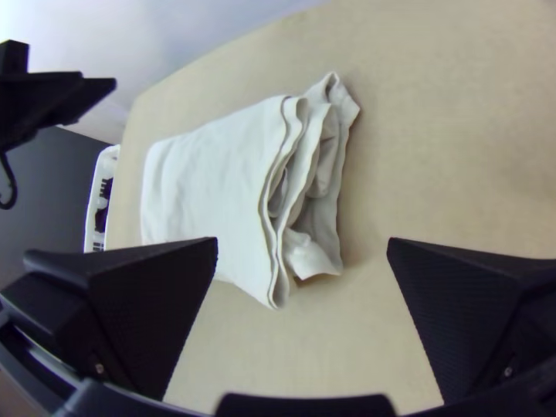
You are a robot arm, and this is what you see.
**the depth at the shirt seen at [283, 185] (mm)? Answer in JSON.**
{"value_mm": 199}

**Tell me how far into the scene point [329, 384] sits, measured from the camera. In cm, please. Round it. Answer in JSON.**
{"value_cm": 19}

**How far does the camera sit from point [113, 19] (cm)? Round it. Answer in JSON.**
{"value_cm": 38}

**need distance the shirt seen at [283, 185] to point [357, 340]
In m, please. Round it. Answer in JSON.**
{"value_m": 0.14}

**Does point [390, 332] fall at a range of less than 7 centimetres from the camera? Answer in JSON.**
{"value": false}

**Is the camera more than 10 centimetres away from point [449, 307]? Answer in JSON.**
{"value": false}

